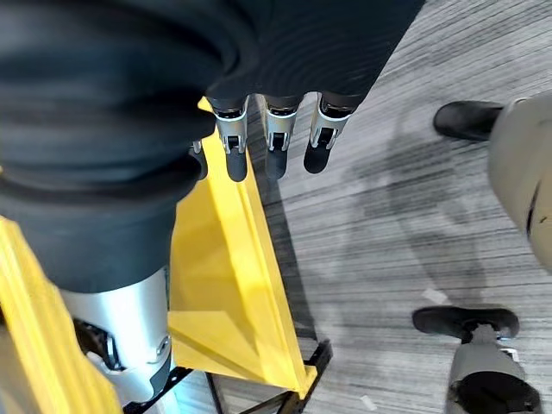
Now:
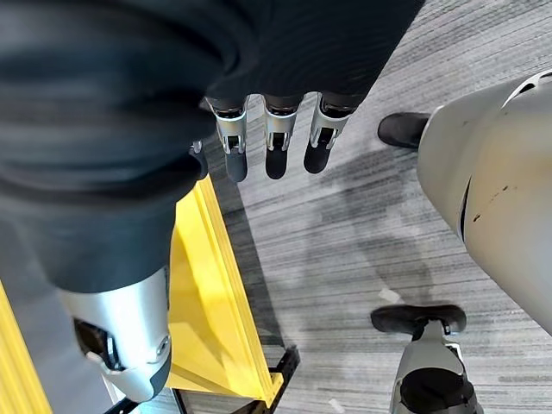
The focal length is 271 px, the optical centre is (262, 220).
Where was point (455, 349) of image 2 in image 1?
[511, 354]
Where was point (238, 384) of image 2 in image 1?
[272, 372]
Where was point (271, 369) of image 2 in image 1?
[305, 361]
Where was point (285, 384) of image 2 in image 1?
[318, 377]
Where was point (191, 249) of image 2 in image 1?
[231, 238]
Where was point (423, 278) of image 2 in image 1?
[475, 279]
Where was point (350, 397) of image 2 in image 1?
[384, 395]
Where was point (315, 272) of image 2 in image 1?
[354, 267]
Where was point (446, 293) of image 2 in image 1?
[498, 296]
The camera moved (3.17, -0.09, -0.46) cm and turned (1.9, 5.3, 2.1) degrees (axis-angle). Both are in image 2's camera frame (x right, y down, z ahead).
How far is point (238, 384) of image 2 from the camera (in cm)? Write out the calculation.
Match in image 1: (272, 372)
Lens distortion: small
With the camera's turn undone = (272, 372) rotated by (-1.9, -5.3, -2.1) degrees = (253, 384)
Parallax in x = 253 - 238 = 15 px
Pixels from centre = 253 - 262 = -9 px
Depth = (focal length * move right - pixels from centre * move ahead) / parallax = (271 * 3.17 - (-9) * (-0.46)) / 15 = (859.07 - 4.14) / 15 = 854.93 / 15 = 57.0 cm
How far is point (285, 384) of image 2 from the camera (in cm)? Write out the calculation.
Match in image 1: (318, 377)
Lens distortion: small
With the camera's turn undone = (318, 377) rotated by (-1.9, -5.3, -2.1) degrees = (299, 385)
Parallax in x = 299 - 285 = 14 px
Pixels from centre = 299 - 262 = 37 px
Depth = (focal length * move right - pixels from centre * move ahead) / parallax = (271 * 3.17 - 37 * (-0.46)) / 14 = (859.07 - (-17.02)) / 14 = 876.09 / 14 = 62.6 cm
